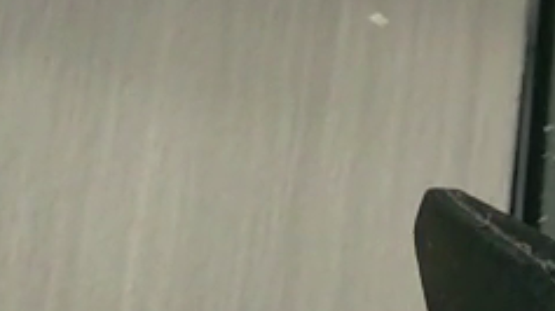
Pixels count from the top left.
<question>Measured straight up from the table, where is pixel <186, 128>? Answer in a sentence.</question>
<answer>Relative to the table, the height of pixel <186, 128> is 0.0 centimetres.</answer>
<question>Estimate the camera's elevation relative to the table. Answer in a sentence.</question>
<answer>The lens's height over the table is 29.5 centimetres.</answer>
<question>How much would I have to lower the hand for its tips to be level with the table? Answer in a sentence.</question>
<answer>To bring its tips level with the table, the hand must descend 16.4 centimetres.</answer>
